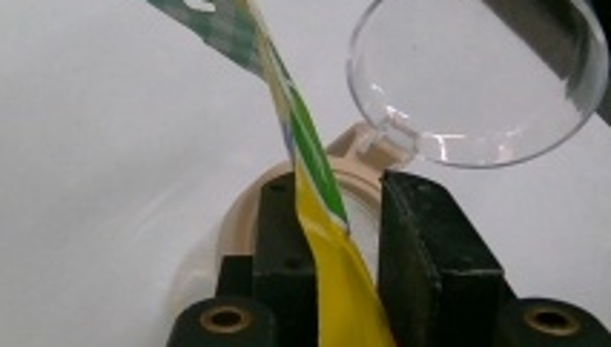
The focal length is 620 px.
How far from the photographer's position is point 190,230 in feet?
0.97

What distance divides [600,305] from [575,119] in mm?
229

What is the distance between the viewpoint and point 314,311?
84mm

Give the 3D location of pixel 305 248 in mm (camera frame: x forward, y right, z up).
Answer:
(91, 0, -11)

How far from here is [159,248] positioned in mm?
287

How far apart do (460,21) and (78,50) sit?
7.54 inches

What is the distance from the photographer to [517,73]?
0.683ft

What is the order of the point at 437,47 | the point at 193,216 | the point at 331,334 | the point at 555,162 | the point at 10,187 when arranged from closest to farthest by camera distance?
the point at 331,334
the point at 437,47
the point at 10,187
the point at 193,216
the point at 555,162

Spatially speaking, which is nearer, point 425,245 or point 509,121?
point 425,245

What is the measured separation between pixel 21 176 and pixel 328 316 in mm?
231

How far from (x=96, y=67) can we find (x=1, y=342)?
13.8cm

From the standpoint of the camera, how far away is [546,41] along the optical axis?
0.20 meters

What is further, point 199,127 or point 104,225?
point 199,127

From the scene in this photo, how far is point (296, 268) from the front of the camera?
0.09 m

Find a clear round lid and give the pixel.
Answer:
[477, 53]

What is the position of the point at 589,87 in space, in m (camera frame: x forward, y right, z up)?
(0.195, 0.087, 0.026)

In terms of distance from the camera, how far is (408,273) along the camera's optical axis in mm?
89

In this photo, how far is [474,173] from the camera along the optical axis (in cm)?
38.2
